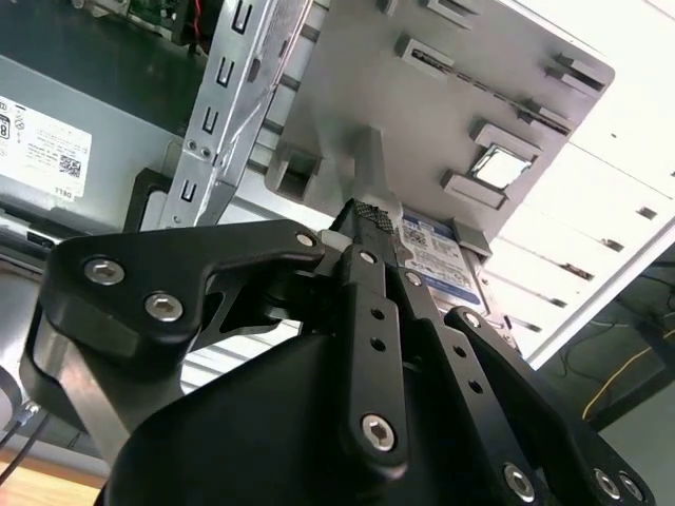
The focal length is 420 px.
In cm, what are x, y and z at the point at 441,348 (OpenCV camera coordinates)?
(2.3, 2.1, 9.2)

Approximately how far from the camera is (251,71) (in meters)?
0.181

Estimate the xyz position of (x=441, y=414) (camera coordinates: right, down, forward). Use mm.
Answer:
(21, 32, 82)

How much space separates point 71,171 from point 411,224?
0.809ft

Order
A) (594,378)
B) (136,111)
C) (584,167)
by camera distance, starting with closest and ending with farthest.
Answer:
(136,111) < (584,167) < (594,378)

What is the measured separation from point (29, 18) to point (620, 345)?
1848 mm

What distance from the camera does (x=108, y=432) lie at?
0.065m

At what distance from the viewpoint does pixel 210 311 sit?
9.4 centimetres

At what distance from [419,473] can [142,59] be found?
0.274 metres

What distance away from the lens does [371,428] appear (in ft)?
0.214

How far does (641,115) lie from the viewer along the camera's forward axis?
33.8cm

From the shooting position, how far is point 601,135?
34.8cm

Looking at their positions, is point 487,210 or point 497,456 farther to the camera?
point 487,210

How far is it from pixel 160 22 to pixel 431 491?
0.336m

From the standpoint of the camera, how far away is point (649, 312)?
1418 millimetres

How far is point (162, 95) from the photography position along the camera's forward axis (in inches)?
8.97

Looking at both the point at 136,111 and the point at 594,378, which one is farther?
the point at 594,378

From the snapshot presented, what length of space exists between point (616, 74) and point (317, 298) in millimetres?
341

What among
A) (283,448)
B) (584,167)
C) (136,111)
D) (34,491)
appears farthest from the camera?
(34,491)

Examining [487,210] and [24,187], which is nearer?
[24,187]

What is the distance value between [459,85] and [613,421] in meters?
1.937

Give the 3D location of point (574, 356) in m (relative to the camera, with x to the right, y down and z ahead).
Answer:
(0.906, 0.402, 1.574)

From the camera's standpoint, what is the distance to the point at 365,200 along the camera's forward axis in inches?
8.99
